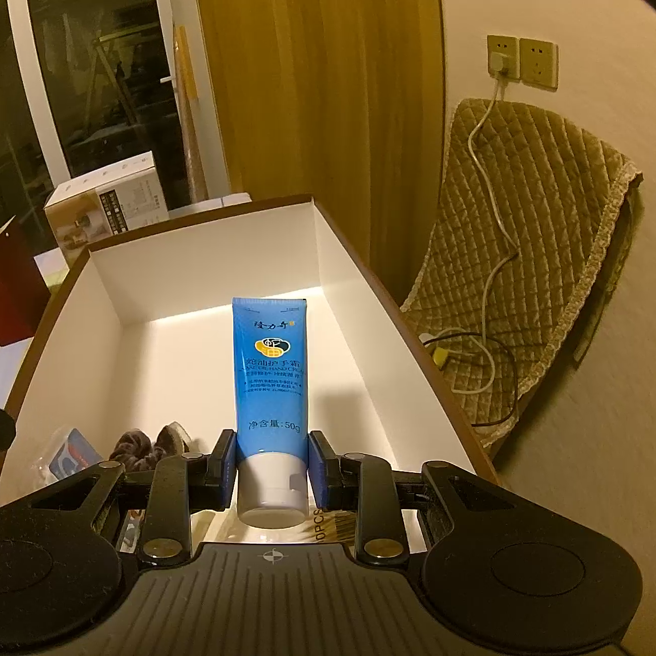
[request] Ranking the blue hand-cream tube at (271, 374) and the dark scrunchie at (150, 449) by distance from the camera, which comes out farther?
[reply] the dark scrunchie
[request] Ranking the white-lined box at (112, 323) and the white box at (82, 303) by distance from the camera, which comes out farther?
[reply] the white-lined box
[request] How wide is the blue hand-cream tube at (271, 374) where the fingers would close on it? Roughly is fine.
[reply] 1 inch
